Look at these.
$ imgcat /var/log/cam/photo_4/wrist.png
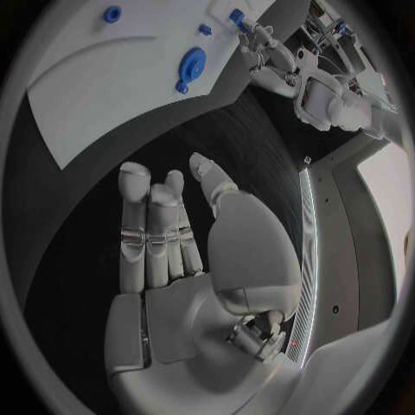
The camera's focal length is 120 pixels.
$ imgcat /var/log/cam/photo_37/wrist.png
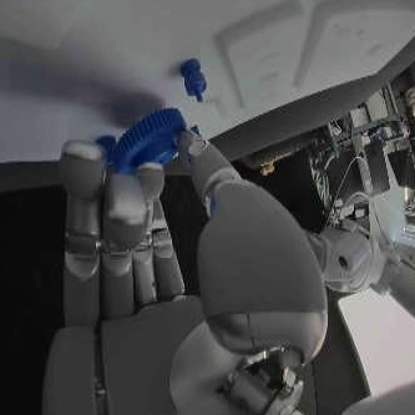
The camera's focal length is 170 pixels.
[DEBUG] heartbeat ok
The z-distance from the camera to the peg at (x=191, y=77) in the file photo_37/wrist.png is 9 centimetres.
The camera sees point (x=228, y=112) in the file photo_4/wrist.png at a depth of 116 centimetres.
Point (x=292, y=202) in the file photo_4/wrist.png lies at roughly 158 centimetres from the camera.
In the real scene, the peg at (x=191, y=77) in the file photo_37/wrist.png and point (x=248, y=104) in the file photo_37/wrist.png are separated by 10 centimetres, point to point.
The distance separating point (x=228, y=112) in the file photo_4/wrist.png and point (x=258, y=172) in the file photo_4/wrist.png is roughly 65 centimetres.
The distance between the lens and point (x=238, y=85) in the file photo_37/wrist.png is 12 centimetres.
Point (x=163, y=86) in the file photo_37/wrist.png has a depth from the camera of 10 centimetres.
